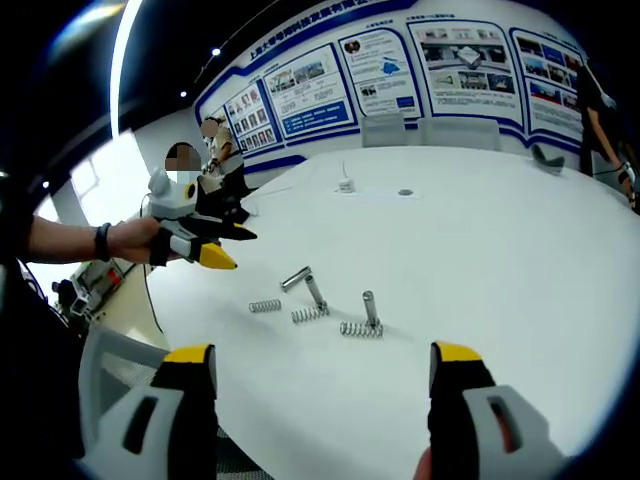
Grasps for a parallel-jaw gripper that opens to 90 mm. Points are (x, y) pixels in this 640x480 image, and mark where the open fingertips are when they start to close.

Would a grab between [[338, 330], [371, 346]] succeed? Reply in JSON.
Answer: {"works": false, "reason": "misses"}

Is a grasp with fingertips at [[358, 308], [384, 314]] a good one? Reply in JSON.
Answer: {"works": true}

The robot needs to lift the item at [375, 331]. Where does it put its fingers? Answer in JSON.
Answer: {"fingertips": [[354, 307], [386, 318]]}

